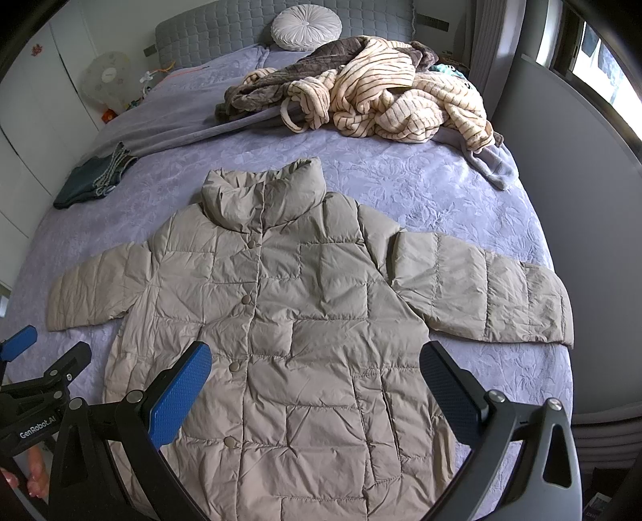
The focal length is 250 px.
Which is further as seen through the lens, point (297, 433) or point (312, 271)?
point (312, 271)

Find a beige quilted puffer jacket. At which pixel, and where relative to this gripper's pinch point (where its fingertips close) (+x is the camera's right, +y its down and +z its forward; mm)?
(289, 320), offset (-38, 24, 182)

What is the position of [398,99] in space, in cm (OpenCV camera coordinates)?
(17.4, -37.8, 42.1)

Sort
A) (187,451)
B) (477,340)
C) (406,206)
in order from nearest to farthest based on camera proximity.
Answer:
1. (187,451)
2. (477,340)
3. (406,206)

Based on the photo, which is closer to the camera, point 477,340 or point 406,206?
point 477,340

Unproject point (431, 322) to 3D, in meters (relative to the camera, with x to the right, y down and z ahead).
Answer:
(0.147, 0.064, 0.295)

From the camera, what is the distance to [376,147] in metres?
0.493

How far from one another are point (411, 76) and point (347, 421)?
2.215ft

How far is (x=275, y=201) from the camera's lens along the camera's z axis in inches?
14.69

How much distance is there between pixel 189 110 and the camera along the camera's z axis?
2.104ft

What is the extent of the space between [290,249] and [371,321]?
162 millimetres

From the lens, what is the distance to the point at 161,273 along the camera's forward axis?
358mm

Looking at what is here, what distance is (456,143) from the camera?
0.468 meters

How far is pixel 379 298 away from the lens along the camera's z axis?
31.3 cm

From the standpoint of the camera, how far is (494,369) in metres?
0.267

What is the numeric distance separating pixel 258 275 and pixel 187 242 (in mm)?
147

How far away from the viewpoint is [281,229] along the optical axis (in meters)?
0.387

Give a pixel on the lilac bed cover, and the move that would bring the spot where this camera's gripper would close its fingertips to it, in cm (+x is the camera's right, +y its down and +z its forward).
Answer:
(433, 188), offset (21.9, -19.9, 28.9)

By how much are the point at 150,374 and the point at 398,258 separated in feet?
1.287
